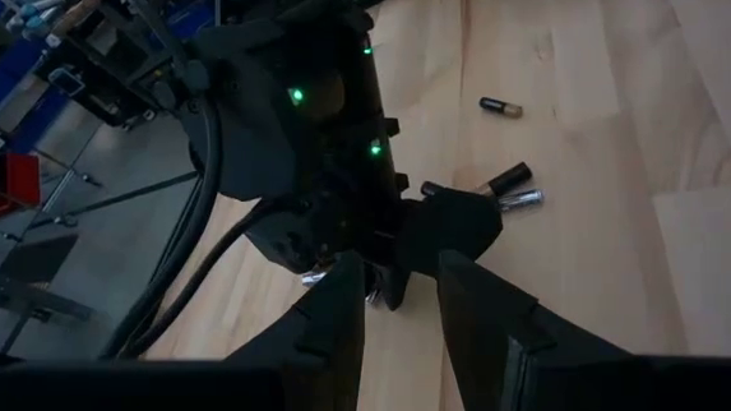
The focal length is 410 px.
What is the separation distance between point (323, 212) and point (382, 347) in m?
0.142

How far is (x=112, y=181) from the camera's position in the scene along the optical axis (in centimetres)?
344.9

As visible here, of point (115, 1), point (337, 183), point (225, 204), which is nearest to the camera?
point (337, 183)

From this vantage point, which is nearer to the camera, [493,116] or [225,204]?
[493,116]

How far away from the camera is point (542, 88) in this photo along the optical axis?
1.220ft

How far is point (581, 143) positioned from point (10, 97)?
6.011m

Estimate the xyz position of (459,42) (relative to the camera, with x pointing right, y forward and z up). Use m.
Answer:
(0.109, 0.475, 0.188)

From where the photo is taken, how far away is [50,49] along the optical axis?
3311 millimetres

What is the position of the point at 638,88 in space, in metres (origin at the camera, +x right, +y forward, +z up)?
(0.211, 0.320, 0.091)

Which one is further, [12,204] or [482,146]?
[12,204]

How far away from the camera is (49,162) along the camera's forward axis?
3.611m

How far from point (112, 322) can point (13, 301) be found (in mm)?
584

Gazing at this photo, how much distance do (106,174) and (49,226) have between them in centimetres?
75.5

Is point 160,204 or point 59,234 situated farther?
point 59,234

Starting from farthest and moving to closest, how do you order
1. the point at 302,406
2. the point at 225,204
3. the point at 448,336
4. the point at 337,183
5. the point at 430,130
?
the point at 225,204 → the point at 430,130 → the point at 337,183 → the point at 448,336 → the point at 302,406

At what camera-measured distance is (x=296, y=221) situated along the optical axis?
0.225 metres

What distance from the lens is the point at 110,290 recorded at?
2.427 m

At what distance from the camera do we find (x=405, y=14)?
1.900 ft

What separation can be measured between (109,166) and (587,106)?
4247mm

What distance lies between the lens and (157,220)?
8.511ft

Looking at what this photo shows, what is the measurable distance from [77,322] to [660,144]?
2.983 metres

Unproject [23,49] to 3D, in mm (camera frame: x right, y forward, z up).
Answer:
(-3977, 4631, 1817)

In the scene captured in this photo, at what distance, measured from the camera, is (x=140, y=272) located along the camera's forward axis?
2.343 metres
